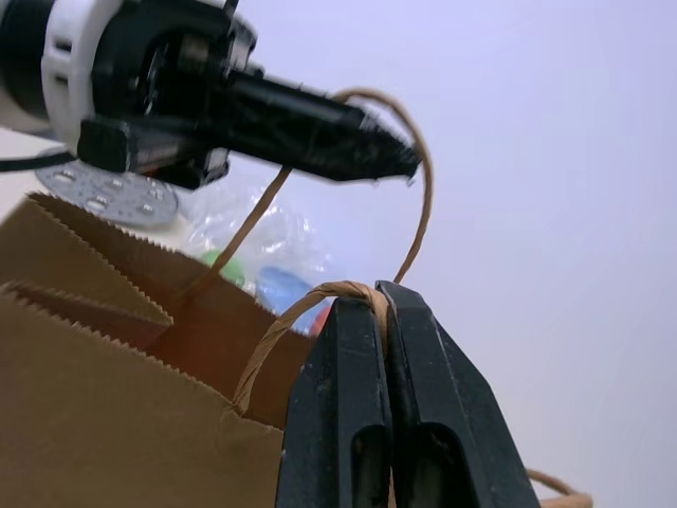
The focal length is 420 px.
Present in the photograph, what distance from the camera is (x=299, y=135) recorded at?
0.133 meters

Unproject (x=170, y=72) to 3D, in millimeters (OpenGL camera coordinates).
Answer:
(-51, 57, -130)

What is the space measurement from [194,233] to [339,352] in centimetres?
57.9

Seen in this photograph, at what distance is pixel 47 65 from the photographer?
0.118 meters

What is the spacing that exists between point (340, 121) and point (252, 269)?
0.490m

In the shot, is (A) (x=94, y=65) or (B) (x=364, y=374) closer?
(B) (x=364, y=374)

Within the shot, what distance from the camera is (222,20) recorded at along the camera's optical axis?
0.125 m

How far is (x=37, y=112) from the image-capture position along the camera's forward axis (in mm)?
135

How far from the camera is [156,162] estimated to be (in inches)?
4.65

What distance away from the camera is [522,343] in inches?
23.80

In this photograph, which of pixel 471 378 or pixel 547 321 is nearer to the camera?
pixel 471 378

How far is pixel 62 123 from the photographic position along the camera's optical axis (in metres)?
0.127

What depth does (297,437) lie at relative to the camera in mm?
60

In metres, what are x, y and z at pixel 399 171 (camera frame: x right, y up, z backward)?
(0.022, 0.027, -0.136)

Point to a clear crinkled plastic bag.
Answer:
[281, 235]

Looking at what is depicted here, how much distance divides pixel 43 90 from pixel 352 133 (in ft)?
0.311

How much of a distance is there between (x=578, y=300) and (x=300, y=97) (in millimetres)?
579

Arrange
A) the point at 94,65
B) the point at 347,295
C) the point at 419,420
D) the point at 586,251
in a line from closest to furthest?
the point at 419,420
the point at 347,295
the point at 94,65
the point at 586,251
